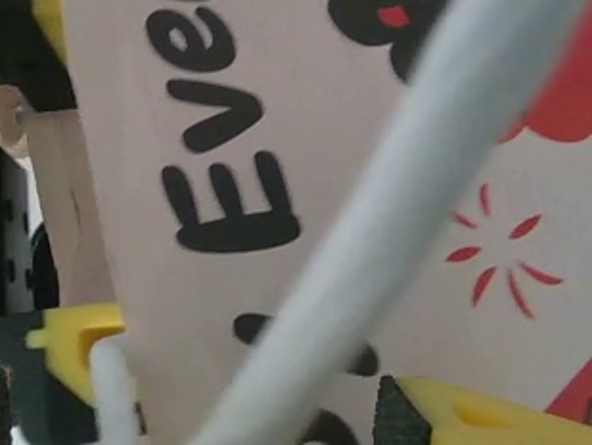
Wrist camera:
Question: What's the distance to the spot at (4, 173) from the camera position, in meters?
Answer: 0.183m, roughly.

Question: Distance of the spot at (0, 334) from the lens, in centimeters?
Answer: It's roughly 14.3cm from the lens.

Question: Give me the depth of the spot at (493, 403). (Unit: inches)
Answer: 3.4in or so.

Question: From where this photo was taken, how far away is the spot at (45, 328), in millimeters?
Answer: The spot at (45, 328) sits about 142mm away.

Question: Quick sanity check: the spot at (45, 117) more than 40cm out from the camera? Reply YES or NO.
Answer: NO

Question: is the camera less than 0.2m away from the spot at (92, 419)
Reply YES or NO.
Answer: YES

